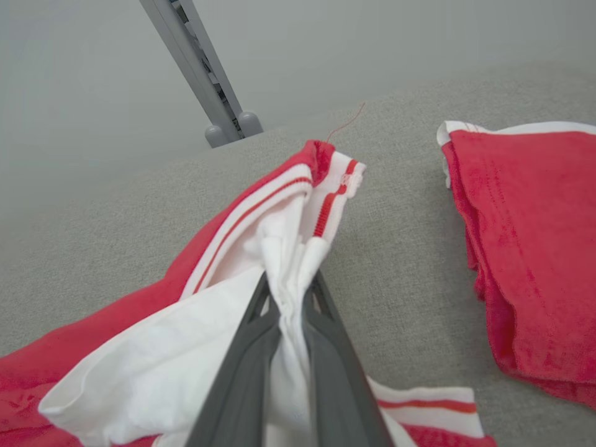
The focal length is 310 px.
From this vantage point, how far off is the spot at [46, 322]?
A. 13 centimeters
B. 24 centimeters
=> B.
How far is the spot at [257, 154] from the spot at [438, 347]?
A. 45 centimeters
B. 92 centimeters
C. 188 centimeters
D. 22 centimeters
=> D.
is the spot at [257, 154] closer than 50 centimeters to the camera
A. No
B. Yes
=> B.
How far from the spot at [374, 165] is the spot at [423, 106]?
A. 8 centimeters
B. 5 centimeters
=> A.
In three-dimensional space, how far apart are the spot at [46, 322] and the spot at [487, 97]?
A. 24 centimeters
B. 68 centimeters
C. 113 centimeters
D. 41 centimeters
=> D.
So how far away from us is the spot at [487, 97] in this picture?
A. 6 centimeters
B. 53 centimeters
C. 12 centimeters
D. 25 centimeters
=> D.
